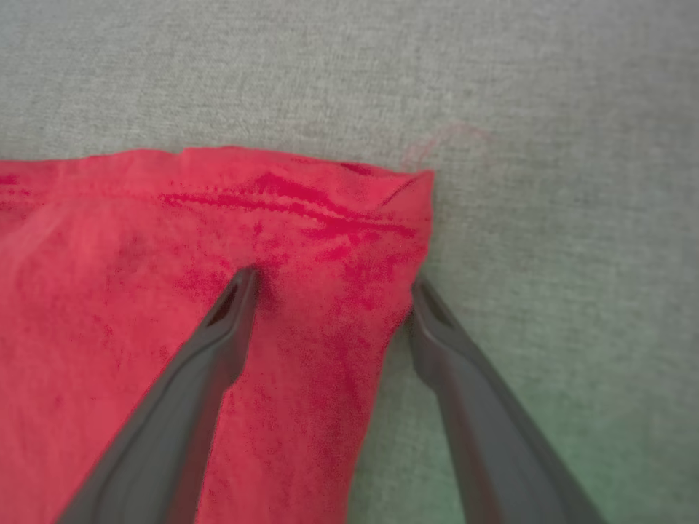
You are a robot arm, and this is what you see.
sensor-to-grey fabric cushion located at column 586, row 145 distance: 10.4 cm.
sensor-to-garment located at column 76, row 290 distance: 11.0 cm.
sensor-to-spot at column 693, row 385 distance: 9.3 cm.
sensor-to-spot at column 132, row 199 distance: 11.6 cm.
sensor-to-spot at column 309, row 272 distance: 10.4 cm.
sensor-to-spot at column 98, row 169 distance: 12.2 cm.
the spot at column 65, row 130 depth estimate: 13.2 cm.
